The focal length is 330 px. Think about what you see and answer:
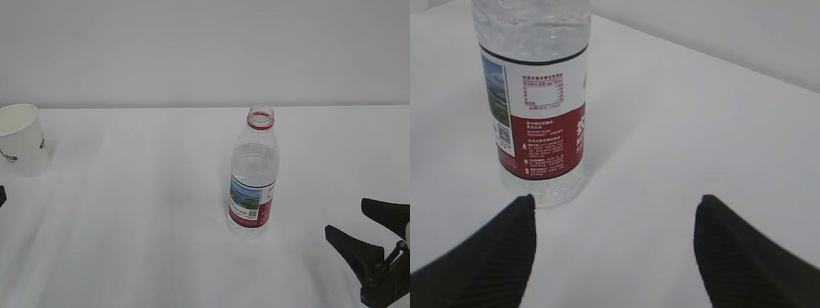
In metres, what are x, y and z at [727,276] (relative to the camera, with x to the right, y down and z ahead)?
(0.029, 0.032, 0.089)

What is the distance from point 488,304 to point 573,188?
0.586 feet

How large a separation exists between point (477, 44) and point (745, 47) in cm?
37.3

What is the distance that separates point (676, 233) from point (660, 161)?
76 millimetres

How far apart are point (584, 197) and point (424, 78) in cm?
24.9

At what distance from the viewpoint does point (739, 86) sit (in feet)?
1.405

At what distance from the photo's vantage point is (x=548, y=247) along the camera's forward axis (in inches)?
9.15

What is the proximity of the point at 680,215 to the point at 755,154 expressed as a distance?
119mm

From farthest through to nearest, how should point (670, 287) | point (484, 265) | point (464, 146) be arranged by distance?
1. point (464, 146)
2. point (670, 287)
3. point (484, 265)

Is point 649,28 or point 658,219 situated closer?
point 658,219

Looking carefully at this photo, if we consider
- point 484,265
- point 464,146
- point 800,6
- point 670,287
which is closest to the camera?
point 484,265

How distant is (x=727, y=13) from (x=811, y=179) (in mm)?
267

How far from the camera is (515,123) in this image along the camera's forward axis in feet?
0.648

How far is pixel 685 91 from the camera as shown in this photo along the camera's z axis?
0.407 meters

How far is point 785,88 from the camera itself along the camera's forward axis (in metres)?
0.437

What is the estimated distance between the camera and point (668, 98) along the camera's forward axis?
39.1 cm

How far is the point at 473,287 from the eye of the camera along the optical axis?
7.1 cm

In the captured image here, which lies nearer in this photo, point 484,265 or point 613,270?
point 484,265

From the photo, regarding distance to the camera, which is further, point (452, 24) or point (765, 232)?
point (452, 24)

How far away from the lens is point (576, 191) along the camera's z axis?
0.262 meters

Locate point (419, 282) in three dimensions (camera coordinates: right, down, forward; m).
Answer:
(-0.039, 0.026, 0.068)

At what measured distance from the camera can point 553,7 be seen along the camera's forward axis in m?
0.168

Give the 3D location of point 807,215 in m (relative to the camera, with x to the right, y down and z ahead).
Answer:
(0.157, 0.050, 0.275)
